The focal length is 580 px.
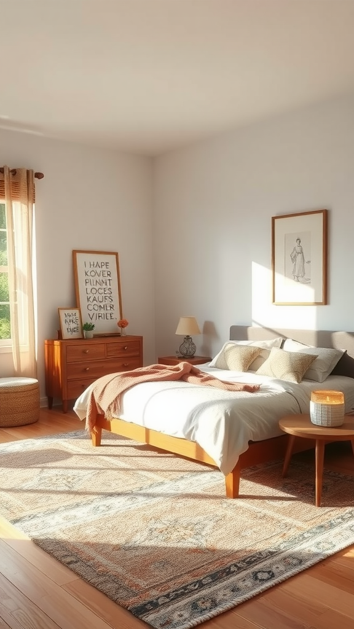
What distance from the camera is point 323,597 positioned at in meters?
2.32

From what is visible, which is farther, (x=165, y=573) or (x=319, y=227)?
(x=319, y=227)

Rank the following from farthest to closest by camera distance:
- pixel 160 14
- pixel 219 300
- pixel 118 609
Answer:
pixel 219 300 → pixel 160 14 → pixel 118 609

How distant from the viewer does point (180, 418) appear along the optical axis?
367cm

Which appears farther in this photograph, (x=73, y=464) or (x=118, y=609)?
(x=73, y=464)

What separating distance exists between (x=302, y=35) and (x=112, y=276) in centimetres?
357

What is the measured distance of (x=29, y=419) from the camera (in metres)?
5.38

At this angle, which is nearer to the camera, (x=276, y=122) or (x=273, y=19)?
(x=273, y=19)

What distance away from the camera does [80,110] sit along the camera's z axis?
16.9ft

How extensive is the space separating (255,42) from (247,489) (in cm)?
287

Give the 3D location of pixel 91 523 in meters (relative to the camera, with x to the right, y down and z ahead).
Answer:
(-0.45, 1.11, 3.07)

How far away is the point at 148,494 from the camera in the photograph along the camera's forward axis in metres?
3.49

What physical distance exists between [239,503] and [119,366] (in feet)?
10.1

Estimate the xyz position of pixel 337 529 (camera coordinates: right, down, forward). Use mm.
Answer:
(816, 1095, 2955)

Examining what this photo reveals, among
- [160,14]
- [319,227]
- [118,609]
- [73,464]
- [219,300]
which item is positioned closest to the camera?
[118,609]

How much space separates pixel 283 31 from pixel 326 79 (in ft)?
3.28

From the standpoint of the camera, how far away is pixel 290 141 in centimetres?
536

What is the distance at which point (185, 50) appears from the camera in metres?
3.89

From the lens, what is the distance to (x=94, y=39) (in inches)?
145

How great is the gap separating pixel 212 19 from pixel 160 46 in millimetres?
491

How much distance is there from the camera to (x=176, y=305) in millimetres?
6738

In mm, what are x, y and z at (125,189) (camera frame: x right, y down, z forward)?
(-604, -1455, 6742)

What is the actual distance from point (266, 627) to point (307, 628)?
0.49ft
